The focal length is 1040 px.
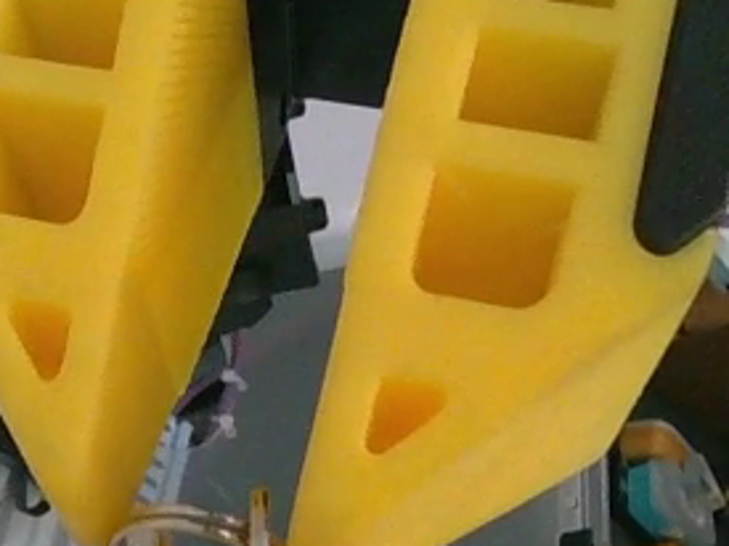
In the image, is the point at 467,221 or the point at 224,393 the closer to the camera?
the point at 467,221

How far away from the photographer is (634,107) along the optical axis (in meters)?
0.079

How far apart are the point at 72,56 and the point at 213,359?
18.49 inches

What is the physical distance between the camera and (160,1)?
84 millimetres

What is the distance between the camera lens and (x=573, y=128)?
8.6 cm

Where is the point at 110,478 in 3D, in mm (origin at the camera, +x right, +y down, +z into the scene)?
(-20, 16, 81)

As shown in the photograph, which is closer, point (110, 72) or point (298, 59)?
point (110, 72)

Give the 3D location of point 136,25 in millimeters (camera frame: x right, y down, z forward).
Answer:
(-18, -20, 83)

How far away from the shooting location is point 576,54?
8.1cm

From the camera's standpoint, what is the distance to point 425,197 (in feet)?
0.257

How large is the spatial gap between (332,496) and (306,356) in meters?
0.565

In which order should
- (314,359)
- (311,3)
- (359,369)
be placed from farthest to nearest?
(314,359) → (311,3) → (359,369)

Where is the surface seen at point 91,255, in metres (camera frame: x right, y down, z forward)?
(-0.021, -0.001, 0.078)

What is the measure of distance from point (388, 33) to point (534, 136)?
0.205 feet

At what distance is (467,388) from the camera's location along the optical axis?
7.5 cm

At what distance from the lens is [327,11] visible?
136 millimetres

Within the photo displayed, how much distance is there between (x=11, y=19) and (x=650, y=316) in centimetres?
5.6

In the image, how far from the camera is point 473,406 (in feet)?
0.246

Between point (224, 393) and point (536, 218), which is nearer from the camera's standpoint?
point (536, 218)

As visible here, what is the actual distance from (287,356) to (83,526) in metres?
0.545

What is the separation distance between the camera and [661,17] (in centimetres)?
8.0

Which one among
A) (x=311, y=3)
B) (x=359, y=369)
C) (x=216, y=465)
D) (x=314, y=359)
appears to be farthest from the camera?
(x=314, y=359)

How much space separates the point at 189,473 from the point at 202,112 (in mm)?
448
